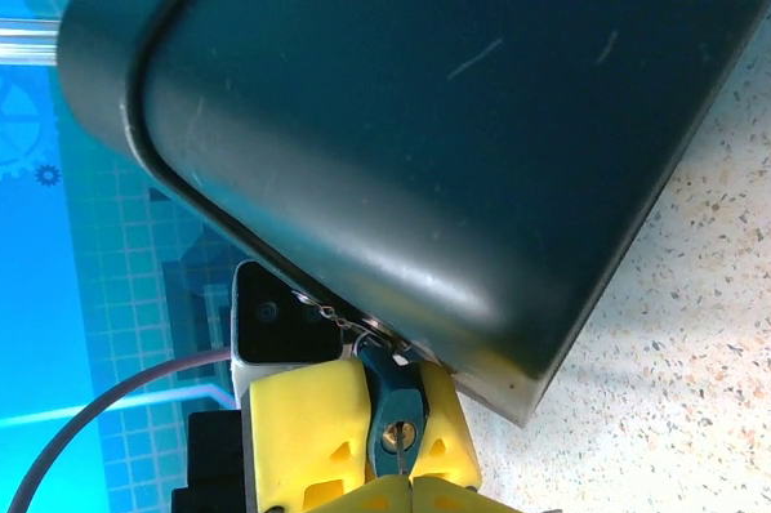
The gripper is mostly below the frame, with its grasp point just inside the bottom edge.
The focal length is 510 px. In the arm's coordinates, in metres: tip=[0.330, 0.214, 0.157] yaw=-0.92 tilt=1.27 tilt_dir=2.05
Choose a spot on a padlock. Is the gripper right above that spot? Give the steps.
Padlock: pixel (395, 402)
Going straight down, the gripper lands: right of the image
Offset right in the image ≈ -0.027 m
Offset up in the image ≈ 0.006 m
Image right, in the arm's axes = (cos(yaw), sin(yaw)) = (cos(-0.92), sin(-0.92)) = (0.606, -0.796)
Image up, in the arm's axes = (-sin(yaw), cos(yaw)) = (0.796, 0.606)
Move = offset right × image right + offset up × image up = -0.027 × (0.606, -0.796) + 0.006 × (0.796, 0.606) = (-0.012, 0.025) m
Target = tip + move = (0.330, 0.214) + (-0.012, 0.025) = (0.318, 0.239) m
Distance to move = √((-0.012)² + 0.025²) = 0.028 m
Lined up (within 0.02 m)? 0.028 ≥ 0.02, so no
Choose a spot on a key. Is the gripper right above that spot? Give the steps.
Key: pixel (400, 433)
Going straight down, the gripper lands: right of the image
Offset right in the image ≈ -0.028 m
Offset up in the image ≈ -0.002 m
Image right, in the arm's axes = (cos(yaw), sin(yaw)) = (cos(-0.92), sin(-0.92)) = (0.606, -0.796)
Image up, in the arm's axes = (-sin(yaw), cos(yaw)) = (0.796, 0.606)
Move = offset right × image right + offset up × image up = -0.028 × (0.606, -0.796) + (-0.002) × (0.796, 0.606) = (-0.019, 0.021) m
Target = tip + move = (0.330, 0.214) + (-0.019, 0.021) = (0.311, 0.235) m
Distance to move = √((-0.019)² + 0.021²) = 0.028 m
Lined up (within 0.02 m)? 0.028 ≥ 0.02, so no
